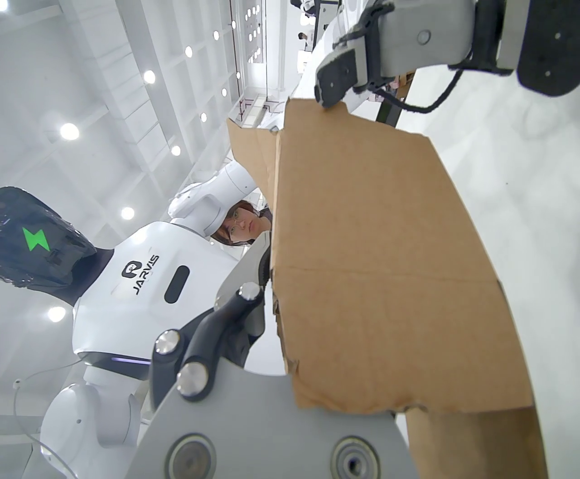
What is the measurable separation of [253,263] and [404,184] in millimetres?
76

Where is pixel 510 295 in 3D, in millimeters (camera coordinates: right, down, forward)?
(248, 76, 217)

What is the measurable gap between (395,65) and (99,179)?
4.923 meters

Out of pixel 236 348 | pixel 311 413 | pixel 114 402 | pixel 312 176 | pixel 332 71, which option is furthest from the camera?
pixel 114 402

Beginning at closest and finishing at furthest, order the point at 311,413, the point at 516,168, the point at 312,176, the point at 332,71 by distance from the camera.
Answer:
the point at 311,413, the point at 312,176, the point at 332,71, the point at 516,168

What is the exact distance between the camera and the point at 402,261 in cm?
7.2

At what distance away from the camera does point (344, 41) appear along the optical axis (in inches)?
5.20

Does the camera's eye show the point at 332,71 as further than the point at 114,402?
No

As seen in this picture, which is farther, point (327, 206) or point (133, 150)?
point (133, 150)

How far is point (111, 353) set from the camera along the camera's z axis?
32.3cm

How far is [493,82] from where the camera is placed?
0.255 metres

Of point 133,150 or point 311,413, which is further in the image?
point 133,150

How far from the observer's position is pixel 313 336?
2.30 inches

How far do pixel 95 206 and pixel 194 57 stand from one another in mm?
3823

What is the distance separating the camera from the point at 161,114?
4432 millimetres

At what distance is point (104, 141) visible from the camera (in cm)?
362.9

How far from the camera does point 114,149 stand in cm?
380.9

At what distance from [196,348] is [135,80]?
5.369m

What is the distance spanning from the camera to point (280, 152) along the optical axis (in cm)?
10.5

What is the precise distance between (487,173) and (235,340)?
0.358 metres

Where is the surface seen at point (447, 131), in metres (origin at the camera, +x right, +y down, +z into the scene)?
(0.280, -0.165, 0.358)

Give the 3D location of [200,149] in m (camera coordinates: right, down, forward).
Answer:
(-2.174, -1.989, 5.459)

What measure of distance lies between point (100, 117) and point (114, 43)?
1.240 meters
